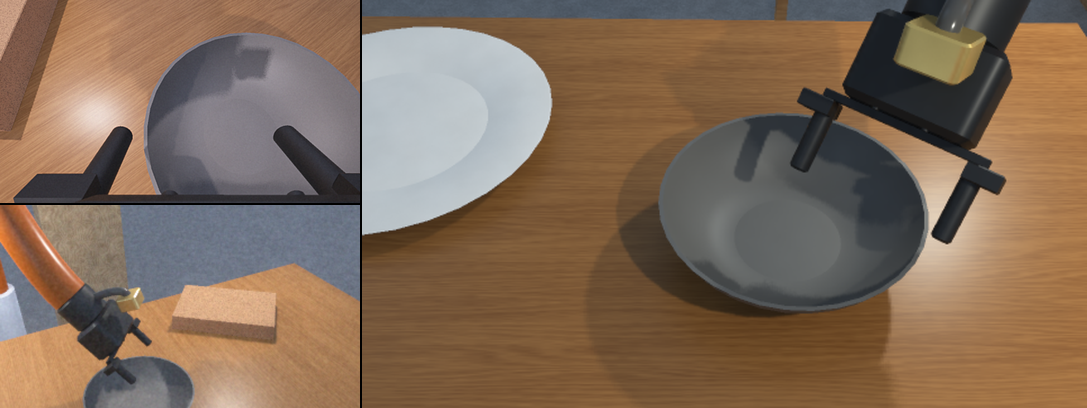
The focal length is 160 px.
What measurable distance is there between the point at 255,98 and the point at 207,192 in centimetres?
11.3

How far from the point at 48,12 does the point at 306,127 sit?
1.164ft

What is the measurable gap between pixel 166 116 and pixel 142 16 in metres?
0.161

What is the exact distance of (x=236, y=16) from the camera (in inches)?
8.78

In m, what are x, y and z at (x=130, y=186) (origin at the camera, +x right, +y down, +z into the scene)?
(-0.050, 0.086, 0.157)

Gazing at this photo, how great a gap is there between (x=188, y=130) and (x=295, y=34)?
0.646 ft

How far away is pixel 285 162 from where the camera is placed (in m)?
0.158

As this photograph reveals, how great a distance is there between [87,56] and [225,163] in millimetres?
211

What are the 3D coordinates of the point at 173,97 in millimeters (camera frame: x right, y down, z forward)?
(-7, -4, 157)

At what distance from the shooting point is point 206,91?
178mm

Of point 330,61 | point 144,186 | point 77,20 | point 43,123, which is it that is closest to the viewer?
point 144,186

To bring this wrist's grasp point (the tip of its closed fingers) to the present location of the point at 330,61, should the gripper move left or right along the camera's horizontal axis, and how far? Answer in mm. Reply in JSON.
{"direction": "right", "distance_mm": 178}

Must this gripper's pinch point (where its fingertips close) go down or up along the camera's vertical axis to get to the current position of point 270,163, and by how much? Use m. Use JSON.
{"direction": "down", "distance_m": 0.042}

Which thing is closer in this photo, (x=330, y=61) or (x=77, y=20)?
(x=330, y=61)

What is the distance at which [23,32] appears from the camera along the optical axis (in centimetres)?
18.6

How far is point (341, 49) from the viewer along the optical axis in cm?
20.4

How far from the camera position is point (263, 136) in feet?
0.548

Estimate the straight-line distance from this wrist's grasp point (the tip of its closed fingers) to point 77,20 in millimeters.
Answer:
244

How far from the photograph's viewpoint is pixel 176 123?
159 millimetres

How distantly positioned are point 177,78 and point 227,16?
0.459 feet

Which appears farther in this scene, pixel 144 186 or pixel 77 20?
pixel 77 20

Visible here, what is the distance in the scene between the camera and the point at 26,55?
0.623ft

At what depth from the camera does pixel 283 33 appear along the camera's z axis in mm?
213

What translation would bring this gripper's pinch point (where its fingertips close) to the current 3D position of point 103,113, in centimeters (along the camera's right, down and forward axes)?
(-10.4, -0.7, 7.7)

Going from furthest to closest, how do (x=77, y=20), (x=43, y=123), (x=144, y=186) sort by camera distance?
1. (x=77, y=20)
2. (x=43, y=123)
3. (x=144, y=186)

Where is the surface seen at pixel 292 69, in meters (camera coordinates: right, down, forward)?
(0.118, -0.033, 0.163)

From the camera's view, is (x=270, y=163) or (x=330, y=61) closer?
(x=270, y=163)
